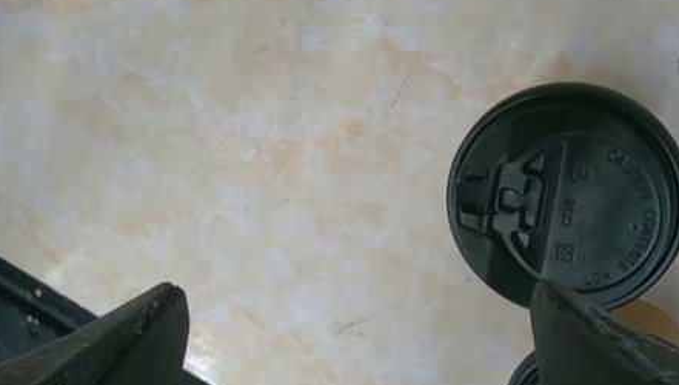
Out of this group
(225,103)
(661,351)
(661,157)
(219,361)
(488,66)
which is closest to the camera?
(661,351)

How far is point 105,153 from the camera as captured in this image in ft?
1.50

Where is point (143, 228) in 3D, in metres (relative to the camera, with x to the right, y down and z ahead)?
(-0.131, 0.025, 0.457)

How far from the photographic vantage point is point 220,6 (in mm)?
396

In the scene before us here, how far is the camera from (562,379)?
123mm

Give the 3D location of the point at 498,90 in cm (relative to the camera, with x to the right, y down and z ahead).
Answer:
(8.2, -5.3, 33.9)

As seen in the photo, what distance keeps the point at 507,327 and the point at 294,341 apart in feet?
0.45

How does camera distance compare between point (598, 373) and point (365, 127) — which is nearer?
point (598, 373)

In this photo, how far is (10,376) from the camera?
94 millimetres

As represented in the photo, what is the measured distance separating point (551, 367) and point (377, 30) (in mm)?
259

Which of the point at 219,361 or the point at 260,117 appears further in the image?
the point at 219,361

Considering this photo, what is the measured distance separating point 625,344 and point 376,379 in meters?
0.32

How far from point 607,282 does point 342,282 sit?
19.0cm

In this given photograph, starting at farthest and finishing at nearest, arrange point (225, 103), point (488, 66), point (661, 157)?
point (225, 103) > point (488, 66) > point (661, 157)

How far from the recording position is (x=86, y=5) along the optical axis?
0.44 metres

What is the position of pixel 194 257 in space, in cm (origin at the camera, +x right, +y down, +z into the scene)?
(-9.5, 4.3, 44.4)

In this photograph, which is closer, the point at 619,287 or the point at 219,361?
the point at 619,287

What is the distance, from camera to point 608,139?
0.23 meters

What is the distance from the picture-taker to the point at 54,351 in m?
0.10

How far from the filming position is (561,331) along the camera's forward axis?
125 mm

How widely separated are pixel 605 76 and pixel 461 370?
7.16 inches

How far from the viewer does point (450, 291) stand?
374 mm
